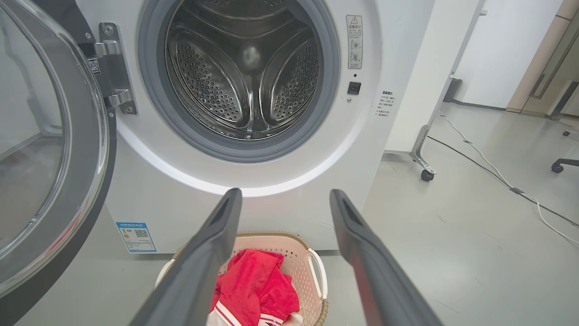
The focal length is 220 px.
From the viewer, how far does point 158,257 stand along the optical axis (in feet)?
1.789

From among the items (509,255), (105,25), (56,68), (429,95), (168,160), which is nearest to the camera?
(56,68)

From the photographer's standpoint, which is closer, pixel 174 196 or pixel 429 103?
pixel 174 196

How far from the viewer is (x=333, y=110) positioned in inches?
17.58

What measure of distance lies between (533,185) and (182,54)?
6.086 ft

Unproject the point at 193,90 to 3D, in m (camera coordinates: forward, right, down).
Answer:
(0.442, -0.195, -0.171)

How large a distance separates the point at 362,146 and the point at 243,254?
1.127 ft

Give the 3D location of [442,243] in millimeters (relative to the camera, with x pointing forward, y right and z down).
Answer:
(760, 532, 241)

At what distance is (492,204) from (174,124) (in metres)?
1.342

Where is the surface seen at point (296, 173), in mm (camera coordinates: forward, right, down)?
(512, 14, -3)

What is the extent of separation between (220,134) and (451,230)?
889 millimetres

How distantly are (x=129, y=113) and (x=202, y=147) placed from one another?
137 millimetres

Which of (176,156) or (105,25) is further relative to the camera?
(176,156)

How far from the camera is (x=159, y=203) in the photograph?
469mm

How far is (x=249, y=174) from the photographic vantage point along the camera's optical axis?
1.639 feet

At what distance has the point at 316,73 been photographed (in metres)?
0.409

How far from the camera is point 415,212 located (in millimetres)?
888

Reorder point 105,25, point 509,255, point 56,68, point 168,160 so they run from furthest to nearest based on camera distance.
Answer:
point 509,255 → point 168,160 → point 105,25 → point 56,68

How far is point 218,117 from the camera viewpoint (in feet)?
1.478

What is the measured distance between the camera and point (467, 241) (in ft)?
2.568

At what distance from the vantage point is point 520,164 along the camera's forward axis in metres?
1.477

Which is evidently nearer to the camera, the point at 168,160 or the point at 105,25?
the point at 105,25

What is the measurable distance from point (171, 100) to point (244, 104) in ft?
0.462
